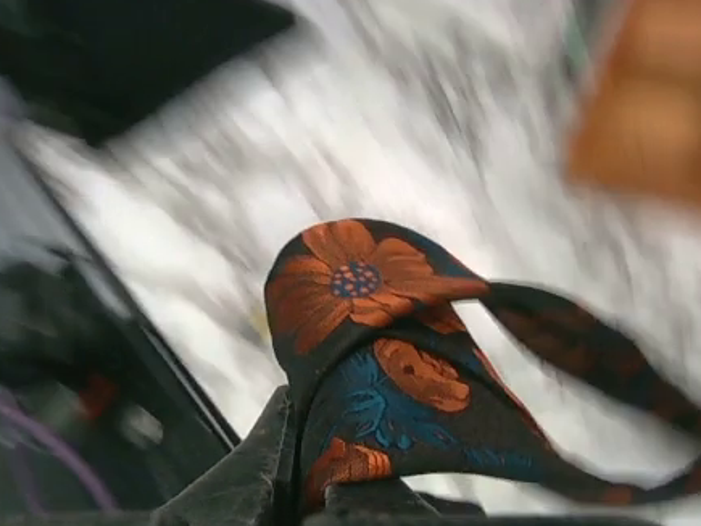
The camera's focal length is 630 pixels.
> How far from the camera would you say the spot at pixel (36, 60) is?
16.5cm
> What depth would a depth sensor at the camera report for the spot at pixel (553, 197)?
46.7cm
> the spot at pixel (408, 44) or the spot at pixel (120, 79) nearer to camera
the spot at pixel (120, 79)
